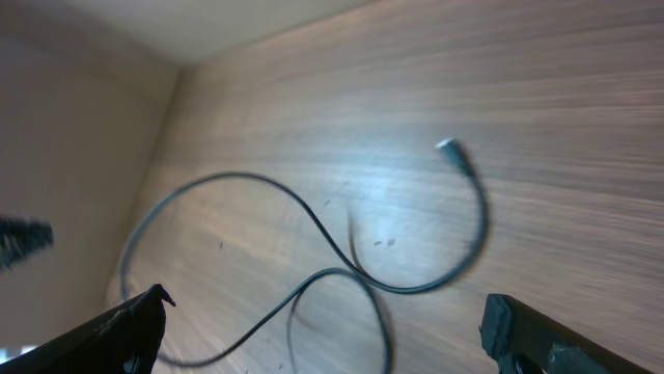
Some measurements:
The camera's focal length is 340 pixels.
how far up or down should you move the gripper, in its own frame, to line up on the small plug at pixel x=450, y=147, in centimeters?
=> 3.0 cm down.
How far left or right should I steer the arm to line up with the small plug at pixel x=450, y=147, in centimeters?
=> 11.8 cm right.
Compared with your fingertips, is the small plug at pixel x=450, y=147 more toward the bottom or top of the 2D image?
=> Top.
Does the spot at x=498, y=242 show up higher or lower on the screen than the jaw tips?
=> Higher.
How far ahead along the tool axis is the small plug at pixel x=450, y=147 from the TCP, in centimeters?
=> About 24.4 cm.
